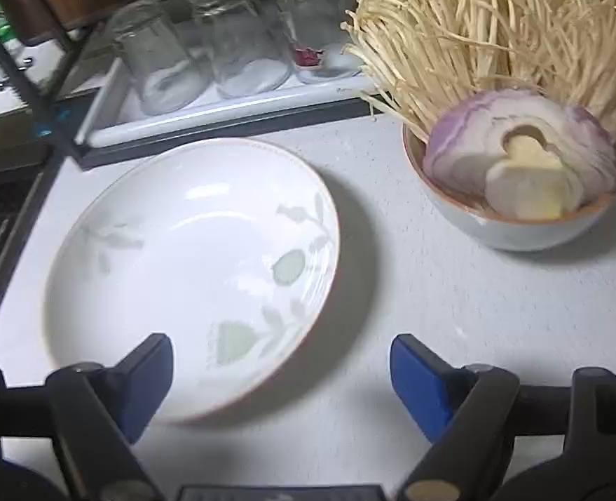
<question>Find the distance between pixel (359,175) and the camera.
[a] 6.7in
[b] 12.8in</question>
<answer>b</answer>
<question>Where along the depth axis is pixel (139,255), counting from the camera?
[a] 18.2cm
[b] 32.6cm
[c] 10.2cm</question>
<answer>b</answer>
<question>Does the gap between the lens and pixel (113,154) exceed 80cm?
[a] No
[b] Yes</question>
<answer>a</answer>
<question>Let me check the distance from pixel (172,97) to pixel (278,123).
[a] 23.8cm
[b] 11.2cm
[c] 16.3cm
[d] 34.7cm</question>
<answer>b</answer>
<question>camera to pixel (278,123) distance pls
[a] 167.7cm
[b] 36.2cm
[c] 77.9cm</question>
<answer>b</answer>
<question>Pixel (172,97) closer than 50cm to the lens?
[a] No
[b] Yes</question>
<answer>b</answer>
